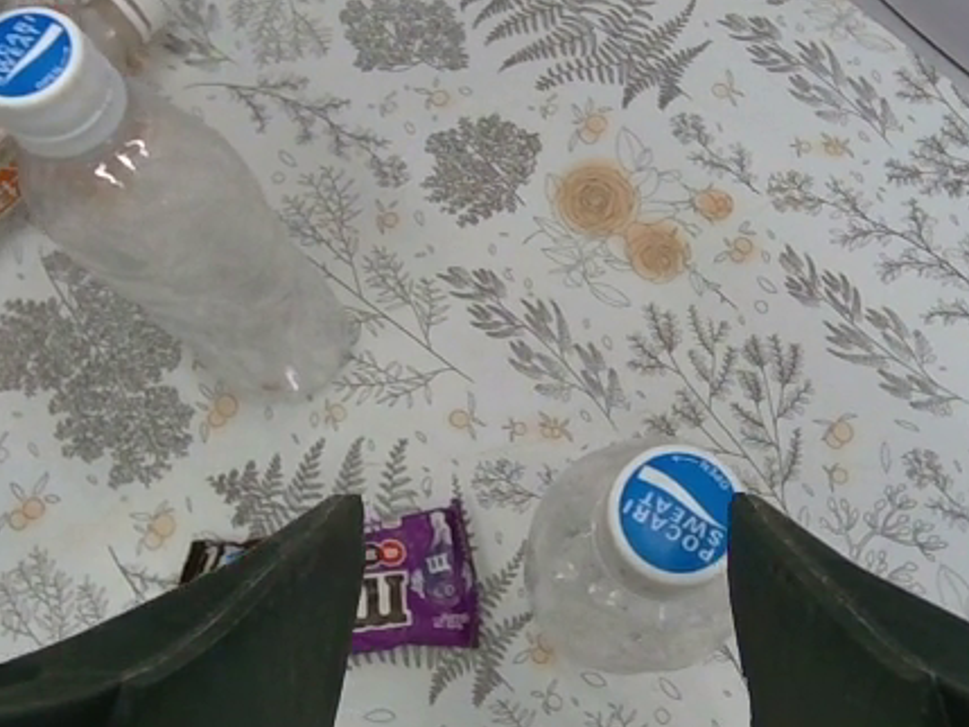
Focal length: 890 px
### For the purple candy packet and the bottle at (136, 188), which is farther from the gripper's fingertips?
the purple candy packet

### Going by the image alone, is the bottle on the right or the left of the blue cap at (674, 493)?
left

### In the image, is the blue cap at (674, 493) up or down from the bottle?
down

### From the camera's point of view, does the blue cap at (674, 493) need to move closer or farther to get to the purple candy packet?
farther

